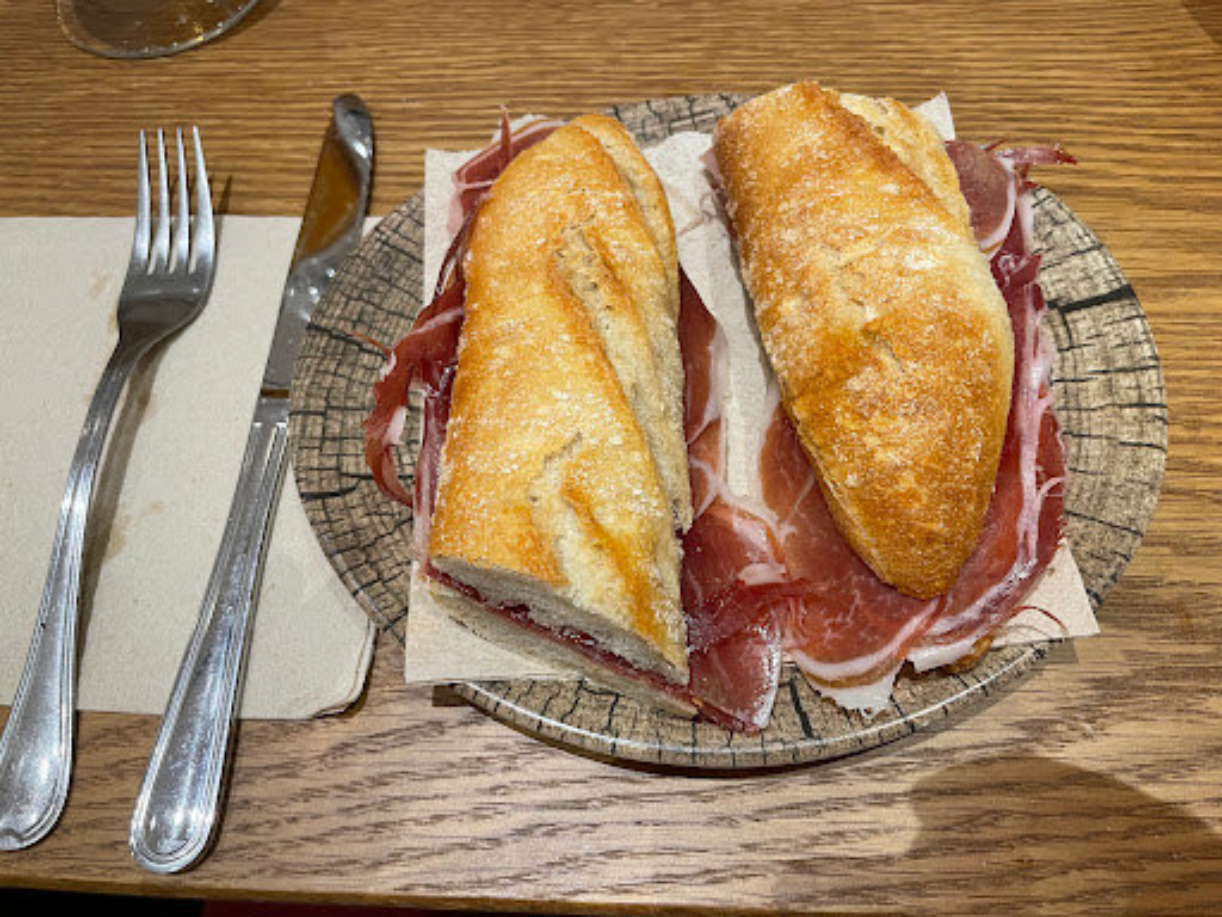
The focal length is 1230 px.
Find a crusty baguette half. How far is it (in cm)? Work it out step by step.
Position in the image: (574, 404)
Endpoints: (564, 127), (578, 629)
Size in pixels = √((578 - 564)² + (629 - 127)²) = 502 px
Physical size ≈ 11.2 cm
Distance from the camera = focal length × physical size / size in pixels = 1230 × 11.2 / 502 = 27.4 cm
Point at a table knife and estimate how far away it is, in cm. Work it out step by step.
Position in the image: (244, 533)
Endpoints: (158, 870), (352, 96)
Size in pixels = √((352 - 158)² + (870 - 96)²) = 798 px
Physical size ≈ 18.7 cm
Distance from the camera = focal length × physical size / size in pixels = 1230 × 18.7 / 798 = 28.8 cm
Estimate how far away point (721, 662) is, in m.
0.267
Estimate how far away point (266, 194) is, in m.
0.373
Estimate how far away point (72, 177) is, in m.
0.387
